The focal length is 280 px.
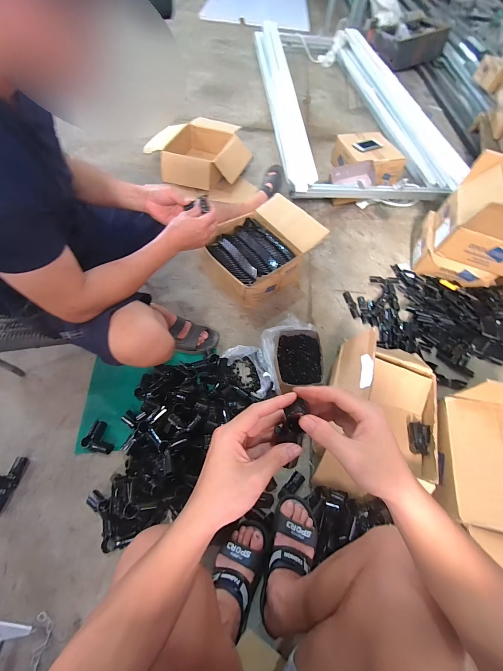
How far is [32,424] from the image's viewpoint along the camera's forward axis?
31.30 inches

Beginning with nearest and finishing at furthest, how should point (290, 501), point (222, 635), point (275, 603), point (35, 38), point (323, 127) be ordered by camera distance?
1. point (222, 635)
2. point (275, 603)
3. point (290, 501)
4. point (35, 38)
5. point (323, 127)

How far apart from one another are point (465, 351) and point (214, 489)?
1.058 metres

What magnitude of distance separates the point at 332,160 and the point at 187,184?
0.842 metres

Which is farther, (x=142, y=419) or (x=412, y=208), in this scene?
(x=412, y=208)

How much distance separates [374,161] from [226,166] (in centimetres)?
71.4

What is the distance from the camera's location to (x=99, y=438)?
0.786 metres

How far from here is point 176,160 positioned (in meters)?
1.378

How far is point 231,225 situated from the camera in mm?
1160

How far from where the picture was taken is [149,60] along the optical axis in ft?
4.417

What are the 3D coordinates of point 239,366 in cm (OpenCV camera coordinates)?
(-4.0, 10.6, 94.3)

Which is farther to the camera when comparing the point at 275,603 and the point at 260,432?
the point at 275,603

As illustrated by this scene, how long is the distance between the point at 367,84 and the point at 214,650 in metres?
2.994

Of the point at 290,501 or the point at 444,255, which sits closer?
the point at 290,501

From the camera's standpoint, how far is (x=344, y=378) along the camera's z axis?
759mm

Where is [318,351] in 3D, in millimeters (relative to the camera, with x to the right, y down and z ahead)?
(221, 52, 915)

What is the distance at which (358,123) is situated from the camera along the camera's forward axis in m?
1.892

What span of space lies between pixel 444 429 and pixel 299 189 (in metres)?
1.069

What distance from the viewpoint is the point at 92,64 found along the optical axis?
46.18 inches

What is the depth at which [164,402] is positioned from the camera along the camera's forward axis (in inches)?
29.49

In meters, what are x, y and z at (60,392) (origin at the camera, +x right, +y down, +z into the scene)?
(-0.590, 0.178, 0.859)

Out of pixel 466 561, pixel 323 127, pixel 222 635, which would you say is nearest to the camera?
pixel 466 561

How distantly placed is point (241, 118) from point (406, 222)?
129.6cm
